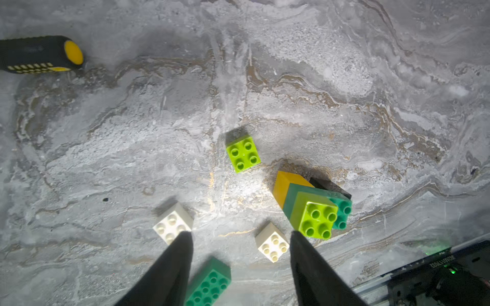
What's the minimum gripper opening that fits around the lime square seen at (243, 154), in inches? approx. 1.2in
Which of the screwdriver seen at (39, 54) and the dark green long brick seen at (209, 283) is at the greater distance from the camera? the dark green long brick
how far the lime square seen at (243, 154) from the dark green long brick seen at (209, 283)
I need it in inches. approx. 6.5in
how far away is the lime square seen at (243, 154) from the camera in this shot
I need it in inches. approx. 7.6in
